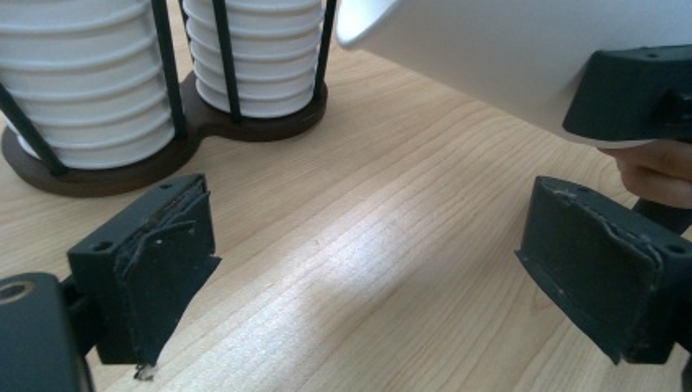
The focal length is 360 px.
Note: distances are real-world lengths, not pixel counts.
Based on this photo, what's the distance between the point at 139,33 and the point at 217,182?
About 87 mm.
Based on this photo, what's the distance between the point at 475,26 and the point at 322,115?
About 196 mm.
Based on this photo, what's the distance between the point at 319,312 and the point at 374,84?
About 221 mm.
Quick one: the point at 425,53 nearer the lens than the point at 319,312? Reply YES or NO.
YES.
For the point at 374,84 and the point at 217,182, how much farther from the camera is the first?
About 104 mm.
I wonder if the point at 139,33 is further away from the camera than the point at 322,115. Reply YES or NO.
NO.
What's the depth to the point at 475,26?
About 86 mm.
